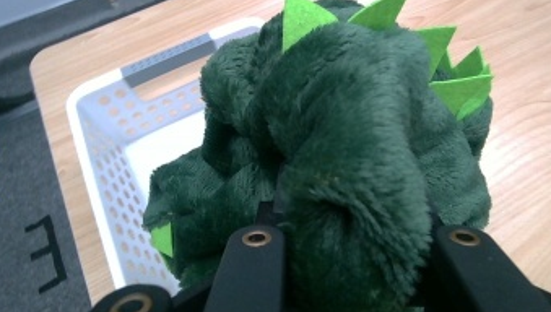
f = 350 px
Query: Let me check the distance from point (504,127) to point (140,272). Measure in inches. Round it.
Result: 13
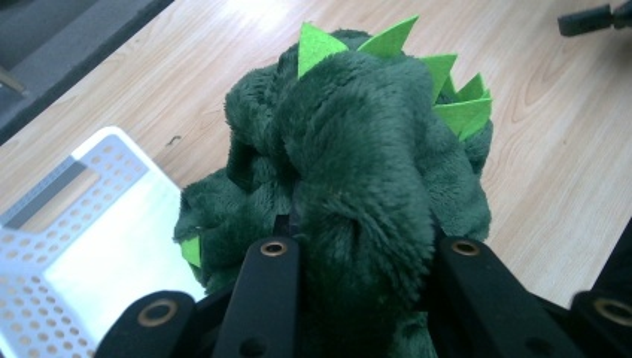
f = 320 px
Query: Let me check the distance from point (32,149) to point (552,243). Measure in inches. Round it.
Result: 23
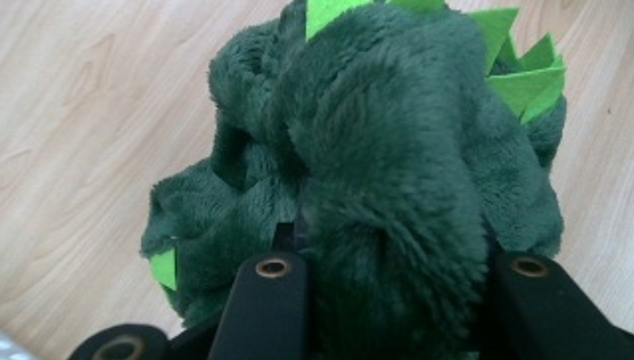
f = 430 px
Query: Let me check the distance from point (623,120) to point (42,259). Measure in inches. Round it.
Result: 15
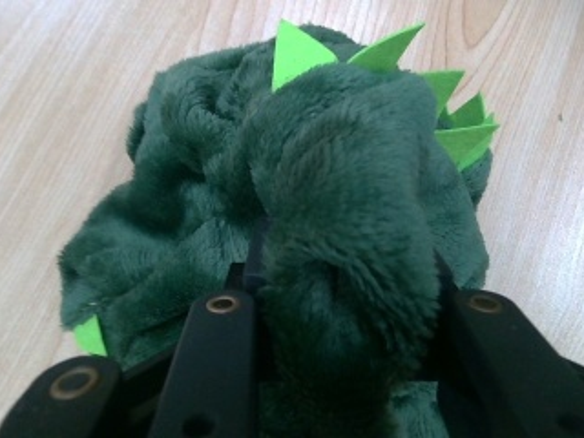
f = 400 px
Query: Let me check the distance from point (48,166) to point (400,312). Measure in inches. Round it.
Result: 7
